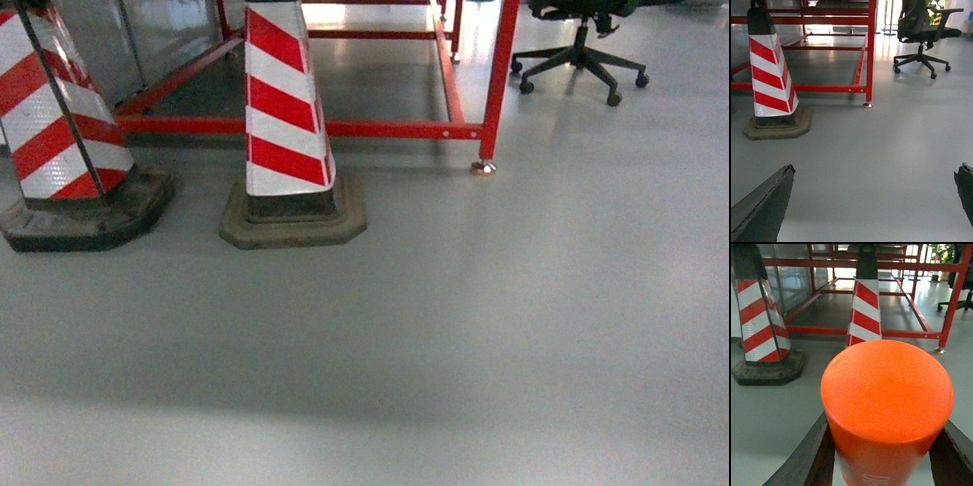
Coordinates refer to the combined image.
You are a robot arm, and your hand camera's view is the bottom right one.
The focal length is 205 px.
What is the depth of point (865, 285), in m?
0.97
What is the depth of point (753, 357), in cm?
107.9
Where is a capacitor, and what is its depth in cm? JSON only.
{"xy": [887, 395], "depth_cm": 6.5}
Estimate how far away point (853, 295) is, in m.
1.02
